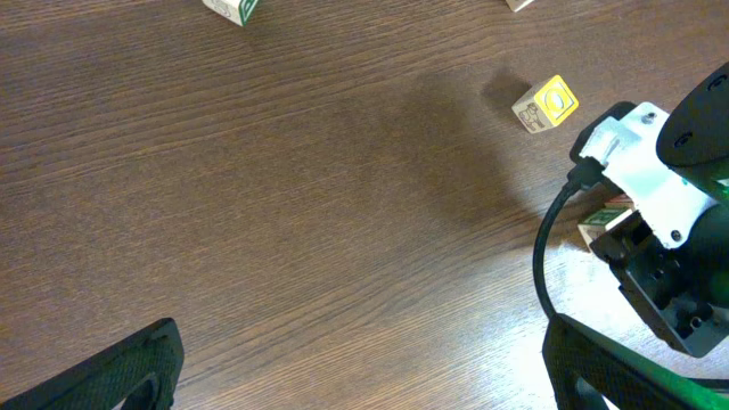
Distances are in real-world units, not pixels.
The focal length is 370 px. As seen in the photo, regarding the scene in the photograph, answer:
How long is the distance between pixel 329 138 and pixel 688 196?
22.0cm

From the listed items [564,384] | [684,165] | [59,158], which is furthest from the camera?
[59,158]

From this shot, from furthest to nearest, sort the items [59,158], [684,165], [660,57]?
[660,57]
[59,158]
[684,165]

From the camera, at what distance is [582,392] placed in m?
0.083

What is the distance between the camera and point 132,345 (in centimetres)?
7.7

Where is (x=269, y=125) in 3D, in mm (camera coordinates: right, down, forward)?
(-72, -60, 276)

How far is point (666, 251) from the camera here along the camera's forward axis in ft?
0.645

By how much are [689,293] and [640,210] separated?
0.177 ft

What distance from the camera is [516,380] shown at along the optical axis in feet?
1.017

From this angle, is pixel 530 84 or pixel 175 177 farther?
pixel 530 84

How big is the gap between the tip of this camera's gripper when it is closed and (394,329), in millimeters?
207

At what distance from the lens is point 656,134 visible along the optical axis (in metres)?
0.199

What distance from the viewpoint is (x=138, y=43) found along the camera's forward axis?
25.9cm

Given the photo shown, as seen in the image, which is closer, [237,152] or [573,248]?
[237,152]

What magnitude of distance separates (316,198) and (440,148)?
0.108 meters

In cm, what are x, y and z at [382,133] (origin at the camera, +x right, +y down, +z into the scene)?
(1.3, -5.7, 29.2)

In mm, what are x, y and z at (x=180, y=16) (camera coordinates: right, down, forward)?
(-134, -137, 265)

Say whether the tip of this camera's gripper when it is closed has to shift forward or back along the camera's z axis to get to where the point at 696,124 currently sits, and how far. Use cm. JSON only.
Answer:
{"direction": "forward", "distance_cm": 4.2}

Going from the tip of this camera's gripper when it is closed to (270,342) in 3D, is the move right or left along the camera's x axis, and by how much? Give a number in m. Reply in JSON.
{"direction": "left", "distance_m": 0.069}

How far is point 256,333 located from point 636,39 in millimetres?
420

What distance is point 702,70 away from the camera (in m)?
0.353

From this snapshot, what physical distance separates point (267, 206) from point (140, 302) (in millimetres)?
109

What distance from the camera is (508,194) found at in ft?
1.021

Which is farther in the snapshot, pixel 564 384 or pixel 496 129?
pixel 496 129

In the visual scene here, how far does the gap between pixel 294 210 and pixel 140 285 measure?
0.118 metres

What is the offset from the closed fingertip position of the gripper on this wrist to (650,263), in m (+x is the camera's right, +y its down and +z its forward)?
(0.154, -0.003, 0.101)

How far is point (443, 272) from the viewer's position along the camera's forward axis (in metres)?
0.299
